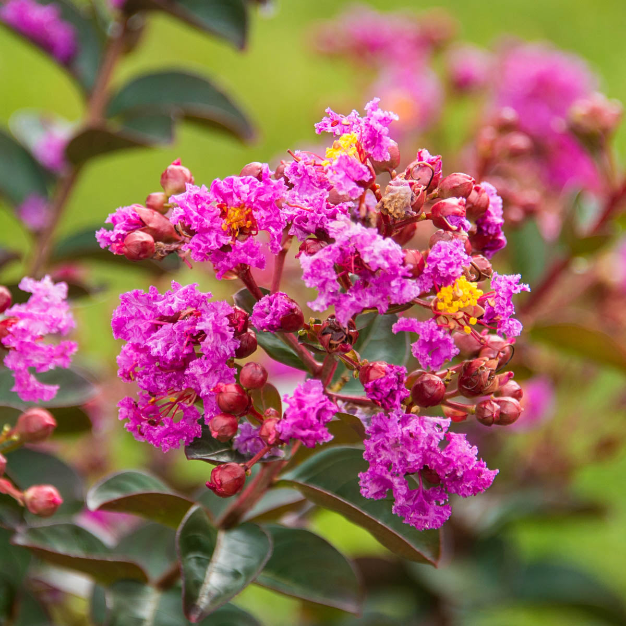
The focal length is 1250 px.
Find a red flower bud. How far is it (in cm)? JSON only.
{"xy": [34, 425], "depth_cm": 31.6}
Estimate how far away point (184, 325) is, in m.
0.28
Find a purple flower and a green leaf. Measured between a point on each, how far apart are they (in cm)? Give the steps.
Purple flower: at (425, 459), depth ≈ 28.3 cm
Green leaf: at (360, 510), depth ≈ 29.3 cm
Offset across the image ≈ 2.0 cm
Depth offset = 29.3 − 28.3 = 1.0 cm
Straight-line distance = √(offset across the image² + depth offset²) = √(2.0² + 1.0²) = 2.2 cm
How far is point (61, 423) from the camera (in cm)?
37.4
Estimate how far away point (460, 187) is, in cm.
29.6
